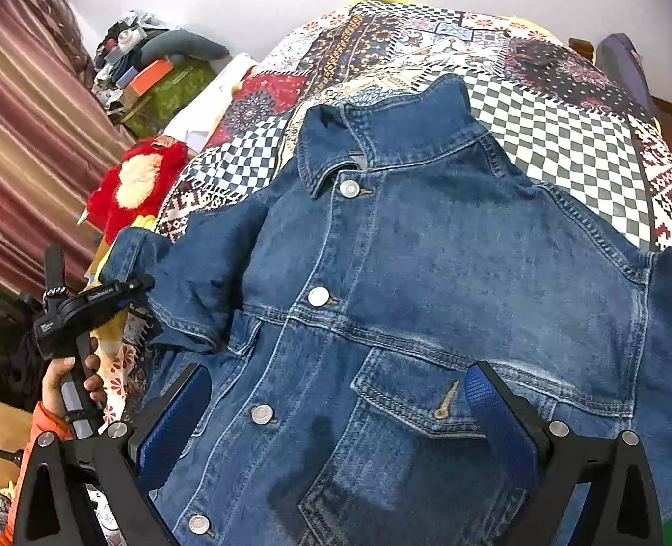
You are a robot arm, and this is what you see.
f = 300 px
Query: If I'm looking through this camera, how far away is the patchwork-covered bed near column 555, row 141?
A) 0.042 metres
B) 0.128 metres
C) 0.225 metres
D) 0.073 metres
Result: C
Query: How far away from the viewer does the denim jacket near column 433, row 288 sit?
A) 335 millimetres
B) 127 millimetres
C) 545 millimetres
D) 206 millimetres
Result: D
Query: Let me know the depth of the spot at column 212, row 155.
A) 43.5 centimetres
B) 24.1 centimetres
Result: A
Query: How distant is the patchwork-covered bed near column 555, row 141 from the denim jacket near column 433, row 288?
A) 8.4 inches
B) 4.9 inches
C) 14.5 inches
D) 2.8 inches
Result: A
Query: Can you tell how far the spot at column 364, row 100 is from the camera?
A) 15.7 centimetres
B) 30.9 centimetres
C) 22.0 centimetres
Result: B
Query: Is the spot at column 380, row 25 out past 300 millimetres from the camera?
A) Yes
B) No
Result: A
